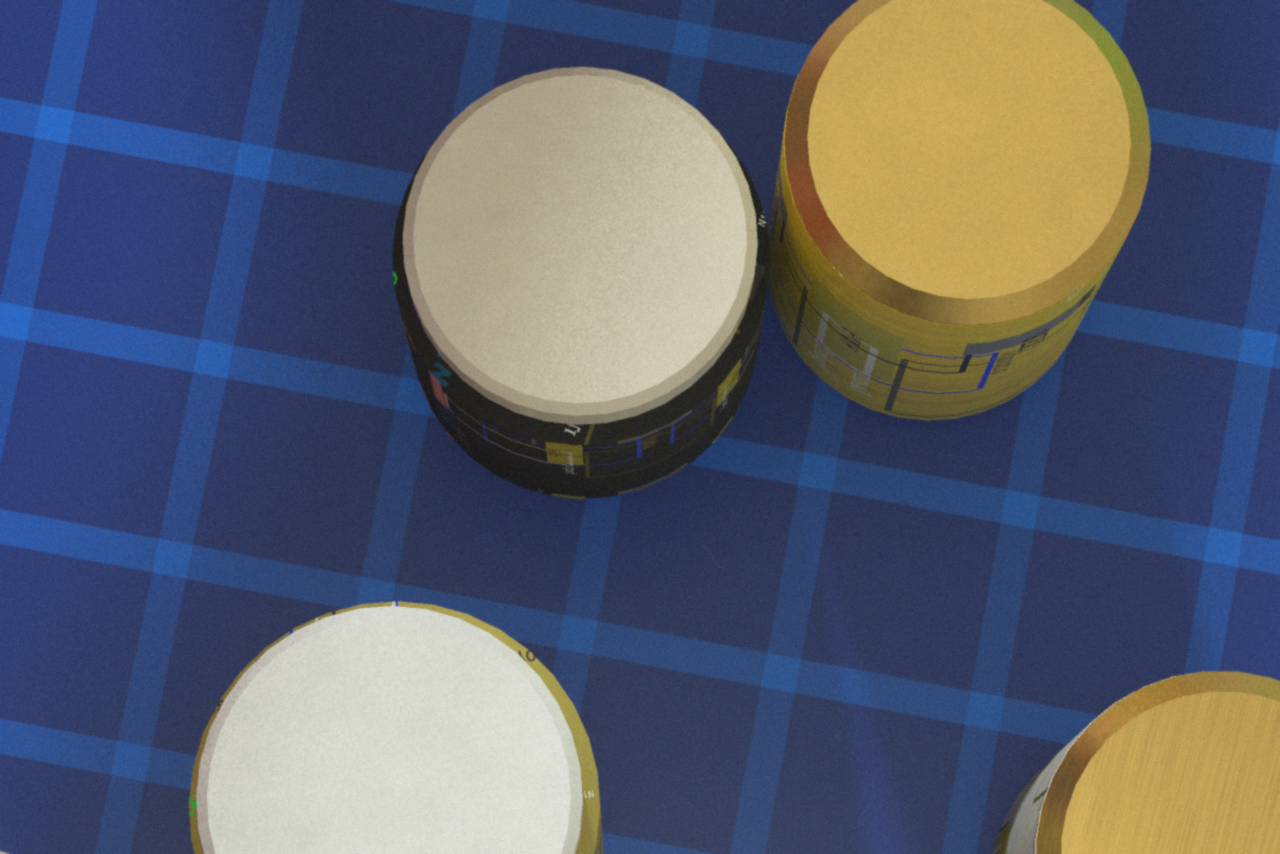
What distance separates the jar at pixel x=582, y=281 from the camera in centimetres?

88.3

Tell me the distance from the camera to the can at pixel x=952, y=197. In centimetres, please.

86.3

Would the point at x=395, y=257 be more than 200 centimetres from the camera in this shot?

no

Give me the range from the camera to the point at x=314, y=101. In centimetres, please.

99.0

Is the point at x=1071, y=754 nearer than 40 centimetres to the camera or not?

no

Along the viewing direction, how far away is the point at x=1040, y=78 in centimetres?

86.6

